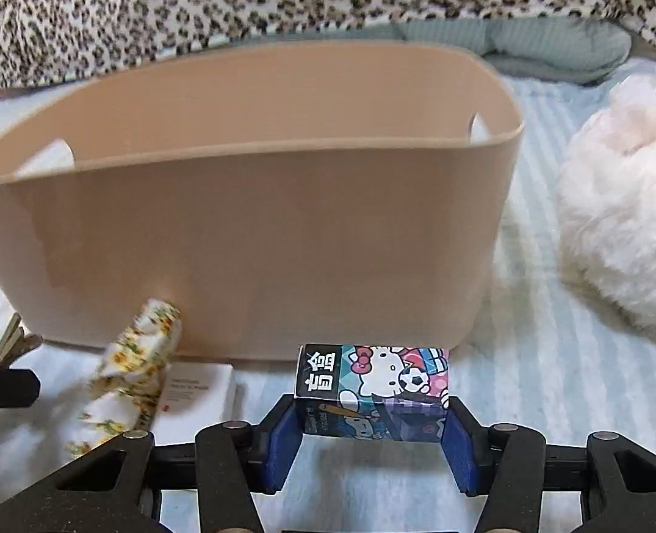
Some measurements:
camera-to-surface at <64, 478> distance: 3 inches.
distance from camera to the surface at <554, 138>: 17 inches.
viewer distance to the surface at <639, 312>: 8 inches.
